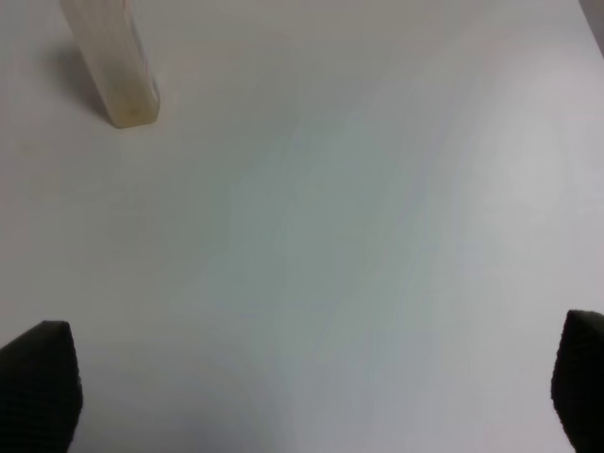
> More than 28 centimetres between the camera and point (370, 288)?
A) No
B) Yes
B) Yes
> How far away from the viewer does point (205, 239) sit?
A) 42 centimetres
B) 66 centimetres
A) 42 centimetres
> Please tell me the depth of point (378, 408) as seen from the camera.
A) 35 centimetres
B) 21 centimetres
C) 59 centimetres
A) 35 centimetres
